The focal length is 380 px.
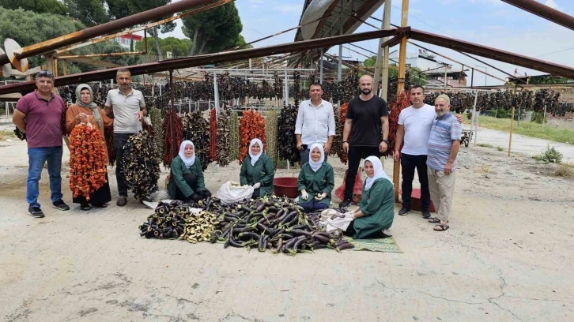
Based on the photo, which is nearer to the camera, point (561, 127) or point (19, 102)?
point (19, 102)

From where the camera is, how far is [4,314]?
298 cm

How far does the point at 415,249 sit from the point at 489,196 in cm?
366

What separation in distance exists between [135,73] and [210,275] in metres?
3.84

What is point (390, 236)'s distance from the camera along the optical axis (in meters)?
4.88

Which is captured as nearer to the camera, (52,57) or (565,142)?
(52,57)

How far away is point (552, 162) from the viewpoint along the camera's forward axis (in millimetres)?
11758

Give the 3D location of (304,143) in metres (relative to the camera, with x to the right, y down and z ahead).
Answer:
(0.28, -0.28, 6.10)

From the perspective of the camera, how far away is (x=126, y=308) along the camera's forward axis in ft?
10.1

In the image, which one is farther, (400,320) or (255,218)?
(255,218)

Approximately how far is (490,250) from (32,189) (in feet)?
20.2

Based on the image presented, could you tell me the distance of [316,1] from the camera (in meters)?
8.75

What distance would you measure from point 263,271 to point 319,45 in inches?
147

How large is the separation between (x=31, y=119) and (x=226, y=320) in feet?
14.4

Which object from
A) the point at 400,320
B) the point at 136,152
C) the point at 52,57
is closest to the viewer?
the point at 400,320

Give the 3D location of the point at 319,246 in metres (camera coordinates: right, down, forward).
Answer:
(0.38, 1.00, 4.44)

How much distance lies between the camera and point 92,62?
1107cm

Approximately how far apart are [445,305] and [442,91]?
1079cm

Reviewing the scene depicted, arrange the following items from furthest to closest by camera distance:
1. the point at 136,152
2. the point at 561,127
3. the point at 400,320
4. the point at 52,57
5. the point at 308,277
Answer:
the point at 561,127
the point at 52,57
the point at 136,152
the point at 308,277
the point at 400,320

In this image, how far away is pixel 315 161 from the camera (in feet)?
18.1

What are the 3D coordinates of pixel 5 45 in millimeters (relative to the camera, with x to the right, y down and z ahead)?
(-4287, -1762, 5797)

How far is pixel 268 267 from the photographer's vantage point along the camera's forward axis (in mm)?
3895

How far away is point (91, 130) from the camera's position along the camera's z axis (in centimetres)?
549
